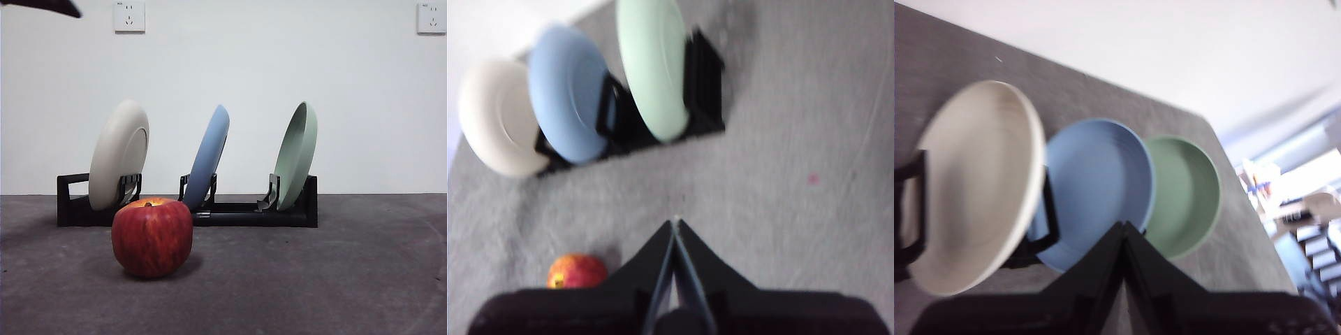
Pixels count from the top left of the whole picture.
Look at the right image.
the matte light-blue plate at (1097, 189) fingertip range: 292 millimetres
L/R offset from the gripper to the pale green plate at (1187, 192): right: 101 millimetres
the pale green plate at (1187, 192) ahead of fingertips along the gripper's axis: 334 millimetres
